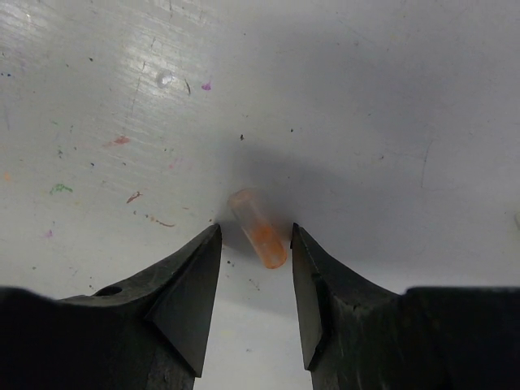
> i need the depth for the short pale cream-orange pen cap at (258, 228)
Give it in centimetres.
14.7 centimetres
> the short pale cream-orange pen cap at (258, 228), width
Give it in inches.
0.6 inches
